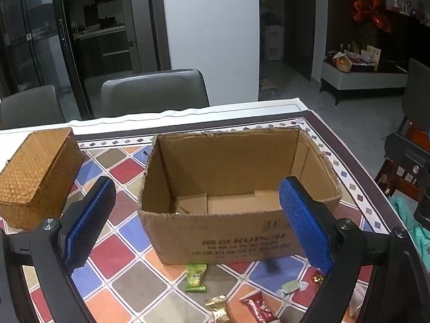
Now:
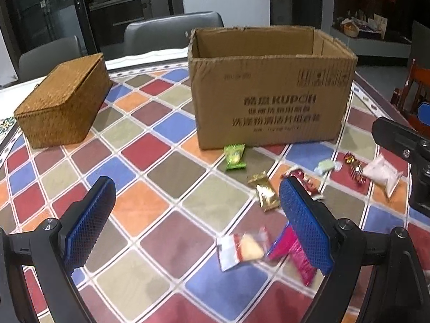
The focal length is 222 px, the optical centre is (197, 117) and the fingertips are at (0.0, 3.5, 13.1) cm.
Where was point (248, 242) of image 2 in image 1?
out of view
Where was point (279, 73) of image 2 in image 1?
[241, 225]
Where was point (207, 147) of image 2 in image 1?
[170, 263]
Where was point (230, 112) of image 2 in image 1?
[188, 247]
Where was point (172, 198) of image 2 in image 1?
[134, 311]
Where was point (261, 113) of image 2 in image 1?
[222, 249]
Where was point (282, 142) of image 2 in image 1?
[249, 260]
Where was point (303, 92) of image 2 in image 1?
[269, 233]
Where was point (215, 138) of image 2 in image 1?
[175, 260]
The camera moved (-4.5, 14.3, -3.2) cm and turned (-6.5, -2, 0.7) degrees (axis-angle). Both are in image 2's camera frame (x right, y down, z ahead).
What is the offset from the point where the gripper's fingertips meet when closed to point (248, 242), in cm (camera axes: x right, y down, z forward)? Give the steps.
Match in image 1: out of view, so can't triangulate
Depth by eye ~ 21.1 cm
Right of the camera ~ 5.7 cm
Down from the camera ~ 13.6 cm
From the fingertips = (right, down, depth) - fingertips = (5.7, 13.6, 21.1) - (0.0, 3.5, 13.1) = (5.7, 10.1, 8.0) cm
Between the fingers? no
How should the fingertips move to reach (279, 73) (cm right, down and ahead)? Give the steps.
Match in image 1: (241, 225)
Lens distortion: too large to triangulate
Depth by eye ~ 25.6 cm
Right of the camera ~ 10.1 cm
Down from the camera ~ -5.4 cm
From the fingertips = (right, down, depth) - fingertips = (10.1, -5.4, 25.6) - (0.0, 3.5, 13.1) = (10.1, -8.9, 12.5) cm
Between the fingers? no
